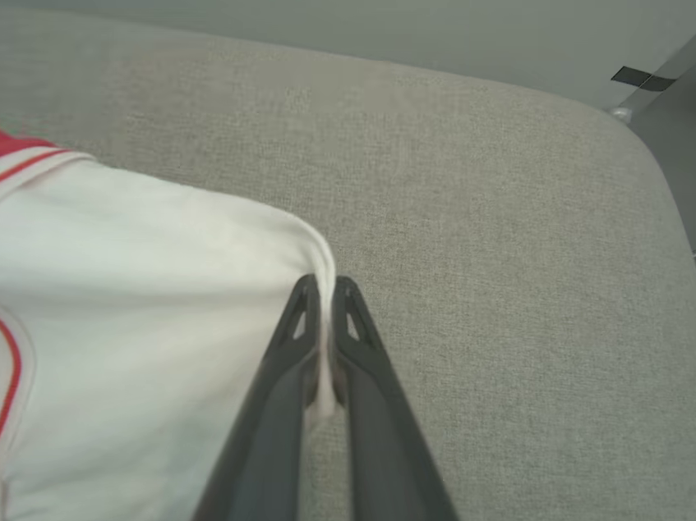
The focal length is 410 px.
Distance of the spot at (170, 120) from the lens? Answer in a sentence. The spot at (170, 120) lies at roughly 24.4 cm from the camera.
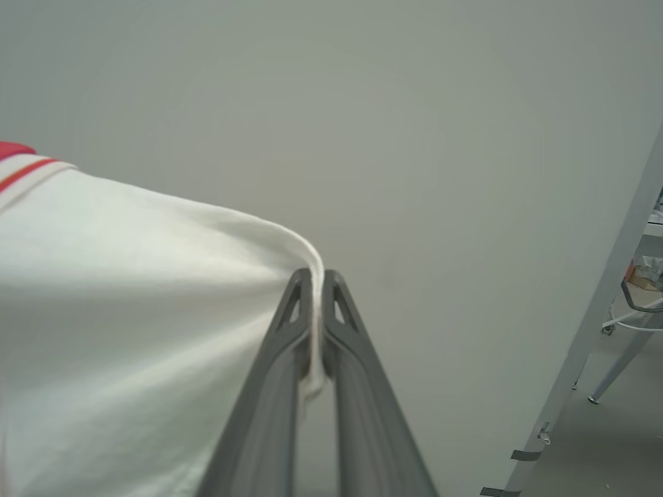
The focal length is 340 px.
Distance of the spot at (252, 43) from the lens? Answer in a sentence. The spot at (252, 43) lies at roughly 35.7 cm from the camera.
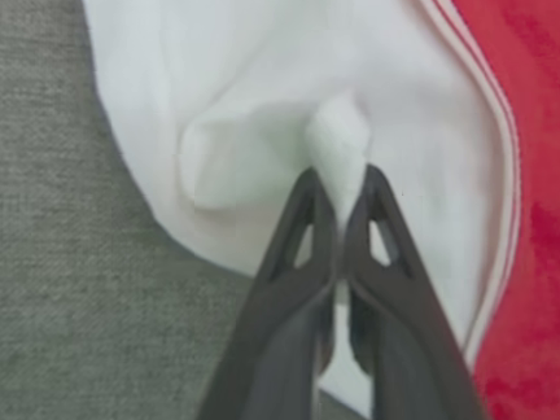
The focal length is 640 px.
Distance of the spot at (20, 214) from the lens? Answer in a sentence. The spot at (20, 214) lies at roughly 11.8 cm from the camera.
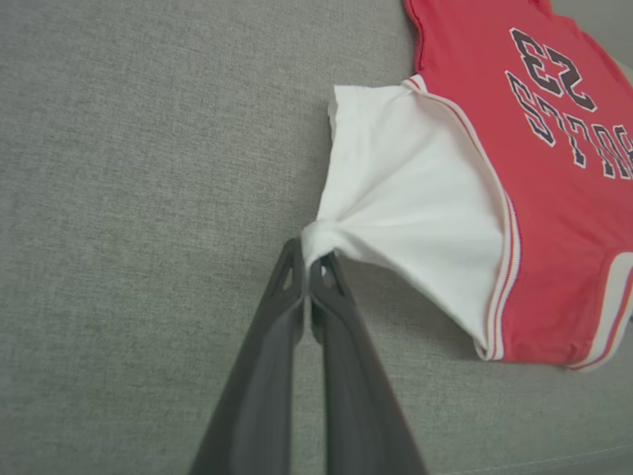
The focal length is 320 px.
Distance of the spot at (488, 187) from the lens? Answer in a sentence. The spot at (488, 187) lies at roughly 16.7 cm from the camera.
